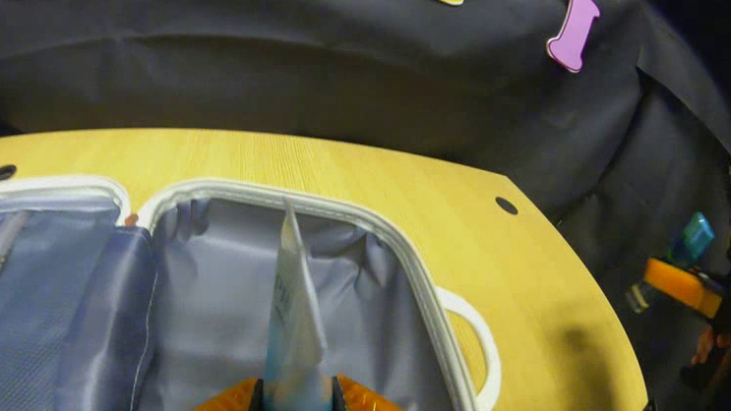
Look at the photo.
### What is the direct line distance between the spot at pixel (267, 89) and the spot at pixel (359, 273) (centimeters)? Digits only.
31.7

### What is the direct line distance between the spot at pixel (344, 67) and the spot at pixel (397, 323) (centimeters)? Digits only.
38.1

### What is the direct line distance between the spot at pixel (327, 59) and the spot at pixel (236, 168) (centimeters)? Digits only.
21.3

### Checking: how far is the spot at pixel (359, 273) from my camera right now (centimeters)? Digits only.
25.3

